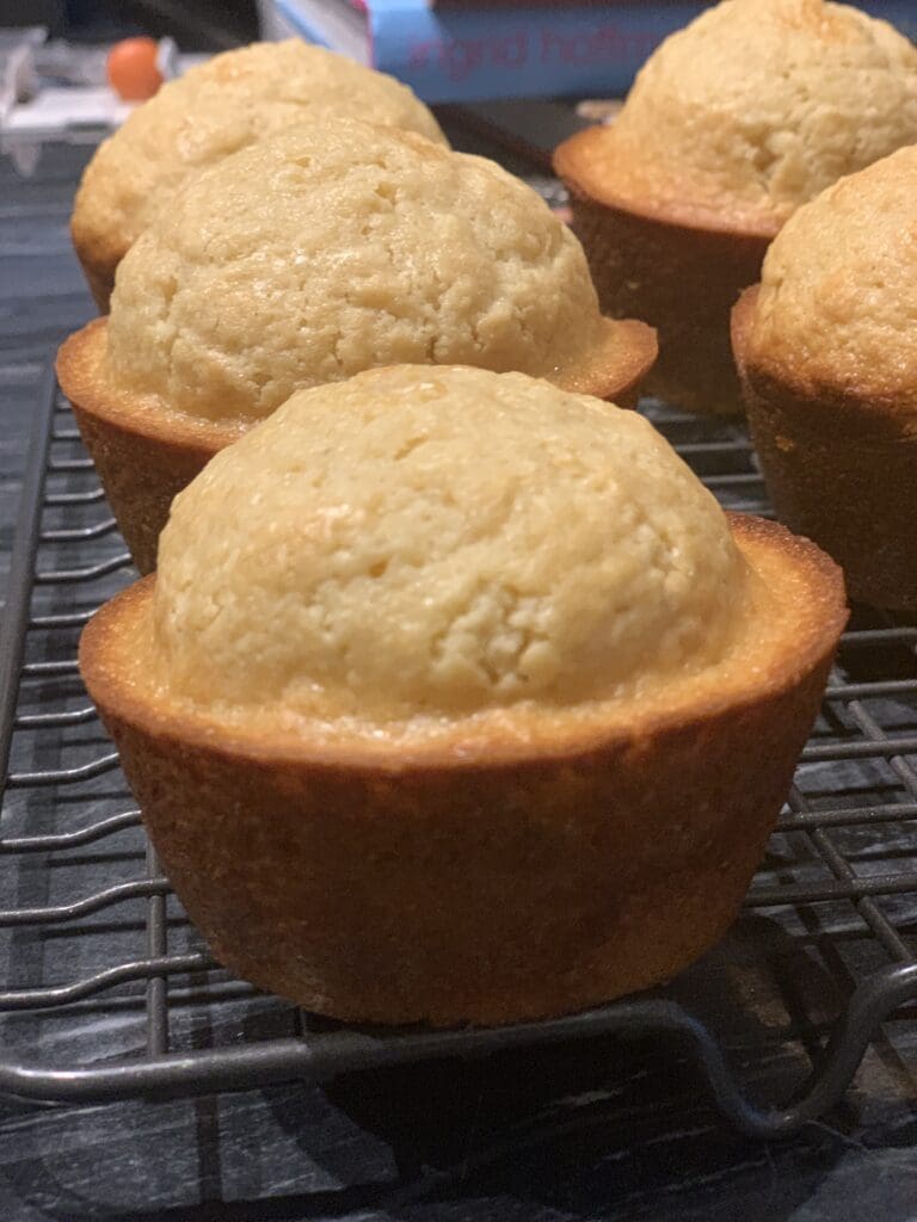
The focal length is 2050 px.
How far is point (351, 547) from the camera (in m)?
0.20
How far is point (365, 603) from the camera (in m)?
0.20
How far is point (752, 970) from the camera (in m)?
0.23
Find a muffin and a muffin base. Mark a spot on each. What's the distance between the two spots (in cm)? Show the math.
Muffin: at (460, 697), depth ≈ 19.9 cm
Muffin base: at (472, 829), depth ≈ 19.7 cm
Offset in the image plane ≈ 1.3 cm
Depth offset = 19.9 - 19.7 = 0.2 cm
Distance = sqrt(offset in the image plane^2 + depth offset^2) = sqrt(1.3^2 + 0.2^2) = 1.3 cm
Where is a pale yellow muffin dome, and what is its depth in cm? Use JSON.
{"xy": [443, 553], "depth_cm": 20.2}
